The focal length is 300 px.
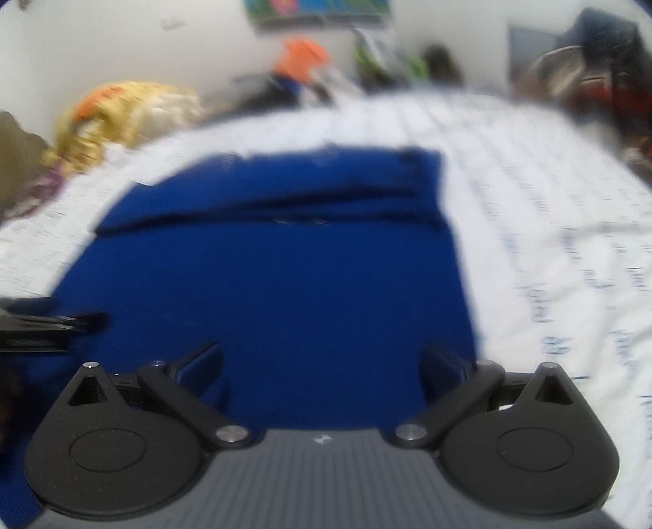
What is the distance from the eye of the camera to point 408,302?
0.186m

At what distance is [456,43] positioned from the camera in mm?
1876

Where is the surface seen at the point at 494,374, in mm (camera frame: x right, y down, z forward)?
(50, 30, 76)

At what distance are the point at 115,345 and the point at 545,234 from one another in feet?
1.182

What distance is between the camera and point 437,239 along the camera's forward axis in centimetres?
22.6

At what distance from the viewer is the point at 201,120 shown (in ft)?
2.496

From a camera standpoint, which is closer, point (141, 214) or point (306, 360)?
point (306, 360)

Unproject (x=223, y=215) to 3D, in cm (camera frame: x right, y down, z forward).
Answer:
(-10.0, -5.8, 29.0)

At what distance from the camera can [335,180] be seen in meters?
0.312

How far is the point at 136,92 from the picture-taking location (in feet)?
2.611

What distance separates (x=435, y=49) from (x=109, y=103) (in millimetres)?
2568

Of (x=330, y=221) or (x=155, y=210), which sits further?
(x=155, y=210)

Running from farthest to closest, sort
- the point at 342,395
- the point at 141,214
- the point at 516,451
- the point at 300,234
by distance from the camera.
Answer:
the point at 141,214 → the point at 300,234 → the point at 342,395 → the point at 516,451

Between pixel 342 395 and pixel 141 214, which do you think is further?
pixel 141 214

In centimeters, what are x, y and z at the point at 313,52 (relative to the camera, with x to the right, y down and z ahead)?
(-5.4, -115.4, 127.4)

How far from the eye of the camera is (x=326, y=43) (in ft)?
6.104

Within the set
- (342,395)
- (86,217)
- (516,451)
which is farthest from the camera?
(86,217)

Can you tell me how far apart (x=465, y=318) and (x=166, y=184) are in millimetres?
425

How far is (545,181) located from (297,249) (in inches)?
12.41

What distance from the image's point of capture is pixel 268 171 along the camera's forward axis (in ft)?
1.237

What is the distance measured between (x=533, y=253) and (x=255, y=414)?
230 millimetres

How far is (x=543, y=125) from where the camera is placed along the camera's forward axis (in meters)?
0.477

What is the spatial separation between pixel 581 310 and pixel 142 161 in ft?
2.606
